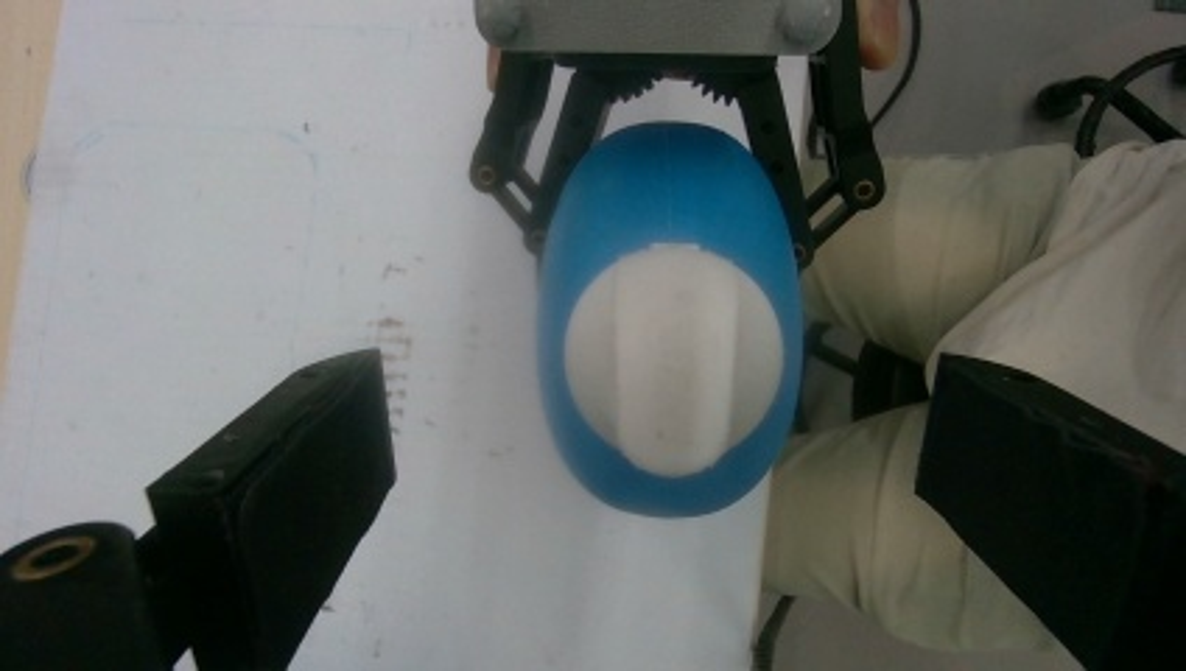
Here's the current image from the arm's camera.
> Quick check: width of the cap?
37 mm
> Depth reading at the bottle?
115 mm
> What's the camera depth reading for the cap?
97 mm
